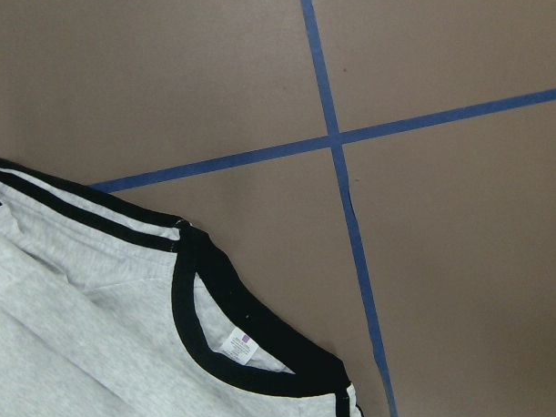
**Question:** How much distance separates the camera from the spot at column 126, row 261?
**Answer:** 346mm

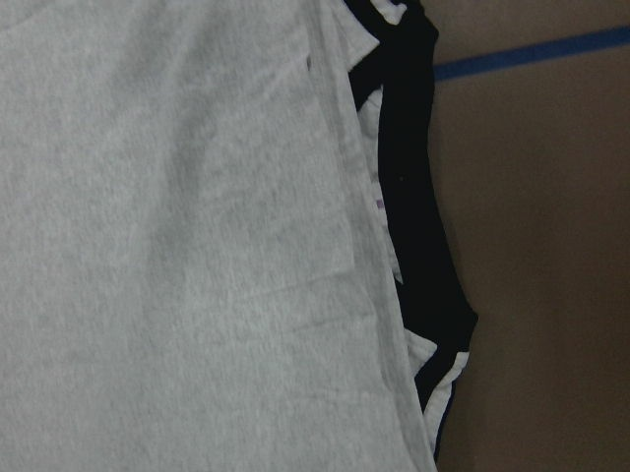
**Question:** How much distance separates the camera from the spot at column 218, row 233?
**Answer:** 276mm

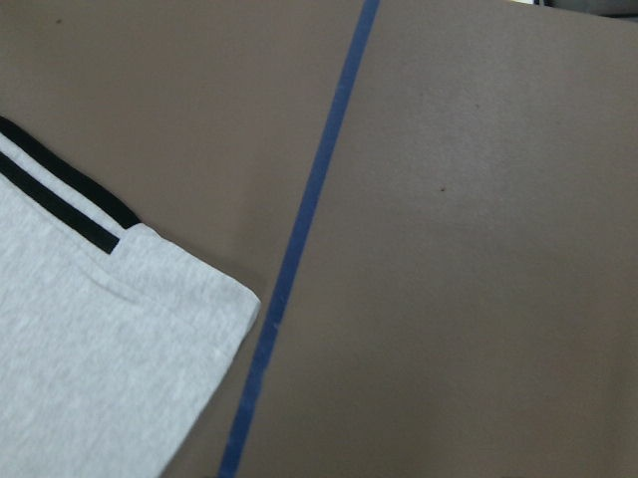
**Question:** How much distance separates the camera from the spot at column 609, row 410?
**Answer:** 246mm

